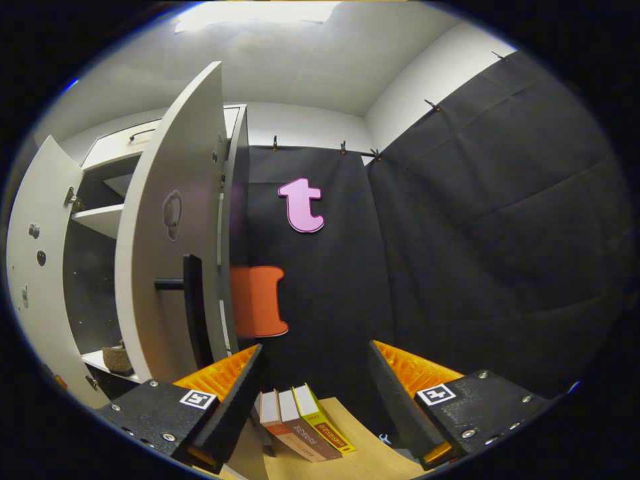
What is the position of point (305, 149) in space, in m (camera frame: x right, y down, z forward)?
(-0.075, -0.534, 1.022)

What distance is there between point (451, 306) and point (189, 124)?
2.802 ft

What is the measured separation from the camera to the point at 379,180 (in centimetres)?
100.6

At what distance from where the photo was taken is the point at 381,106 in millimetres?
1625

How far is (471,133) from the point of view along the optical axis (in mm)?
521

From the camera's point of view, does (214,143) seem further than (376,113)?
No

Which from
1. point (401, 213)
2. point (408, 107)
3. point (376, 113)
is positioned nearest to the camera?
point (401, 213)

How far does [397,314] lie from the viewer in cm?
83.8

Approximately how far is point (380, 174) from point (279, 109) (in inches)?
57.71

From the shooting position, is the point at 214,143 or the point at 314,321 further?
the point at 314,321

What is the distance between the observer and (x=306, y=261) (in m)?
0.82

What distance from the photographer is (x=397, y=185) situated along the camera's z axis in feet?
2.94

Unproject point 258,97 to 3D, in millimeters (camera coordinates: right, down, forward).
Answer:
(-614, -1678, 1660)

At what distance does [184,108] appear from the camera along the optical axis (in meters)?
0.15

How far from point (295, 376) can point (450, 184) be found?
0.99 metres

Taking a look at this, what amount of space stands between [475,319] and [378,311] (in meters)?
0.40

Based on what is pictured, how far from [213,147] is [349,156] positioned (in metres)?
0.89

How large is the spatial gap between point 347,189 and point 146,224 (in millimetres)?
933

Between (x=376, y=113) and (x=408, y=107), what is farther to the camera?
(x=376, y=113)

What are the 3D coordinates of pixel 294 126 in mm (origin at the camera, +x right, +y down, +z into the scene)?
(-216, -1135, 1625)

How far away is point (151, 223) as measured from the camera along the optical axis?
0.13 meters

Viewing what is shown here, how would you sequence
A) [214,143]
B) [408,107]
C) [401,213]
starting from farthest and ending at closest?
[408,107] → [401,213] → [214,143]

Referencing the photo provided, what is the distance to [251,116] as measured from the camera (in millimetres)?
1595
